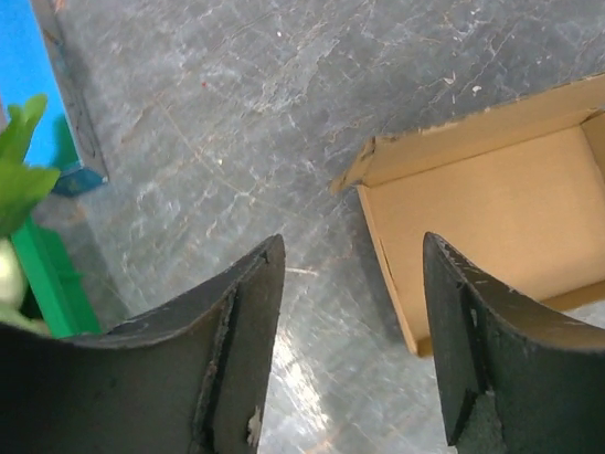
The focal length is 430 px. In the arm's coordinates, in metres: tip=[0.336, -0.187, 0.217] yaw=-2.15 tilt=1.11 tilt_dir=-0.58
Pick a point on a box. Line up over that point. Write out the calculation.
Box: at (527, 183)
Spot straight below the gripper: (355, 274)
Offset right in the image ≈ 0.144 m
Offset up in the image ≈ 0.073 m
Image right, in the arm's axes = (cos(yaw), sin(yaw)) = (cos(-2.15), sin(-2.15)) = (-0.547, -0.837)
Image up, in the arm's axes = (-sin(yaw), cos(yaw)) = (0.837, -0.547)
Move = offset right × image right + offset up × image up = 0.144 × (-0.547, -0.837) + 0.073 × (0.837, -0.547) = (-0.018, -0.160) m
New position = tip + move = (0.336, -0.187) + (-0.018, -0.160) = (0.318, -0.347) m
Distance to move = √((-0.018)² + (-0.160)²) = 0.161 m
Lined up to begin with (within 0.02 m)? 0.161 ≥ 0.02, so no
